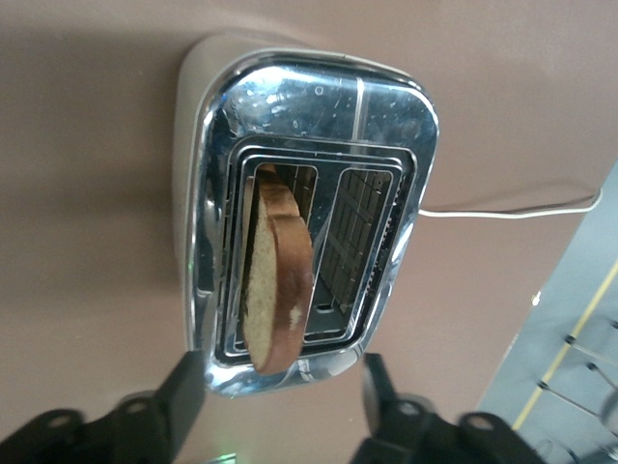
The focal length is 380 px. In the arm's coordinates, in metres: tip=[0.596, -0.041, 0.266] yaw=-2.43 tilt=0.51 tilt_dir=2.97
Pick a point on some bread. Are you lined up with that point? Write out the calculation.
Bread: pixel (277, 290)
Going straight down, the gripper lands at: (266, 317)
Error right in the picture ≈ 0.005 m
Error up in the picture ≈ 0.023 m
Picture right, in the arm's axes = (cos(yaw), sin(yaw)) = (cos(-2.43), sin(-2.43)) = (-0.757, -0.653)
Picture up, in the arm's axes = (-sin(yaw), cos(yaw)) = (0.653, -0.757)
Move = error right · picture right + error up · picture up = 0.005 · (-0.757, -0.653) + 0.023 · (0.653, -0.757) = (0.011, -0.021) m
Target = tip + move = (0.596, -0.041) + (0.011, -0.021) = (0.607, -0.062) m
Distance to move = √(0.011² + (-0.021)²) = 0.024 m
Lined up (within 0.02 m)? 0.024 ≥ 0.02, so no
